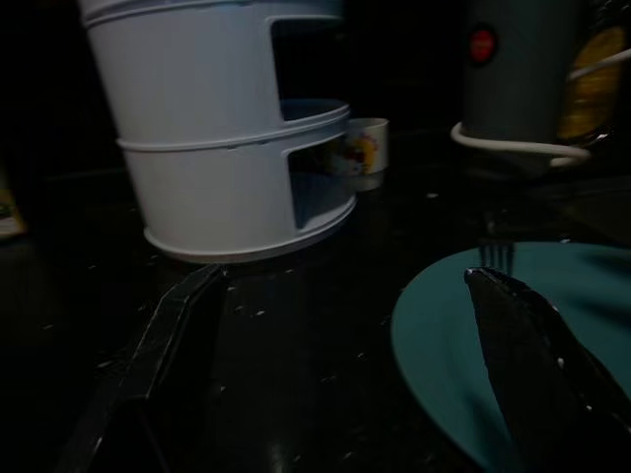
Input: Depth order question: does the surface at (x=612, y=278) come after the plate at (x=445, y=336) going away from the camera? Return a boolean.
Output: True
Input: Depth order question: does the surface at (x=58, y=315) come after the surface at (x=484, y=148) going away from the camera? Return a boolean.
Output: False
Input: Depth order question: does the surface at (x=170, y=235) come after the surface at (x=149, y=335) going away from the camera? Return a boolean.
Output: True
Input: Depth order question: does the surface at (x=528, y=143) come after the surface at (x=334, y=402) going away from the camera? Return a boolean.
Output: True
